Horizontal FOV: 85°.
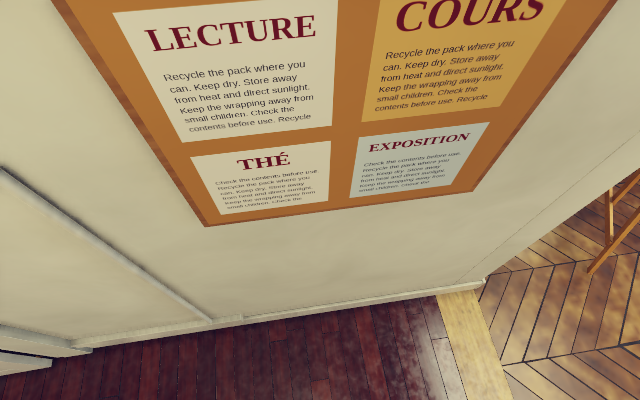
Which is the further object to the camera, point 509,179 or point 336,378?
point 336,378

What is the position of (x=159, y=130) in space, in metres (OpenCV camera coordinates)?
(-0.248, -0.108, 0.542)

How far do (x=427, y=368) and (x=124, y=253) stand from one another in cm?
156.2

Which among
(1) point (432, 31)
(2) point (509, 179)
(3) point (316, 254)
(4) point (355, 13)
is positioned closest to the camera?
(4) point (355, 13)

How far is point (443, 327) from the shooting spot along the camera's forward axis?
190.5cm

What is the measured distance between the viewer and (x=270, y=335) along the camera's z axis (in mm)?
1882

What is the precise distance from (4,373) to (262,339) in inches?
50.04

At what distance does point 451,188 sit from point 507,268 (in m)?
1.505

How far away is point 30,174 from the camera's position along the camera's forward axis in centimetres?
61.3

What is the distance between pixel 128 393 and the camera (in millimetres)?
1746

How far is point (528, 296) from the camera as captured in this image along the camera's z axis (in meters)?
1.989

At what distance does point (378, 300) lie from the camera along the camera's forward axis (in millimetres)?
1876

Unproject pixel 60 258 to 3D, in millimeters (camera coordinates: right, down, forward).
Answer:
(-677, 153, 913)

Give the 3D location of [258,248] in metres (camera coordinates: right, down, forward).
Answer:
(-0.185, 0.146, 1.055)

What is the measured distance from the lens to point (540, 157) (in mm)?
832

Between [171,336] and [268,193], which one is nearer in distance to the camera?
[268,193]

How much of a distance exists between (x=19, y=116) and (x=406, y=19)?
0.553 meters

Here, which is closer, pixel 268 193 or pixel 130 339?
pixel 268 193

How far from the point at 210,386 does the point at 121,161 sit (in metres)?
1.537

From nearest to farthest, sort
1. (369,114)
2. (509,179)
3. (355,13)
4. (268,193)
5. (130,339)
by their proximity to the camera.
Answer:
(355,13)
(369,114)
(268,193)
(509,179)
(130,339)

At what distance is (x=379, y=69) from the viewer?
502 millimetres

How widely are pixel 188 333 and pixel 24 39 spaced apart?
5.808 ft

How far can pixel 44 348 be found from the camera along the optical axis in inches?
62.36
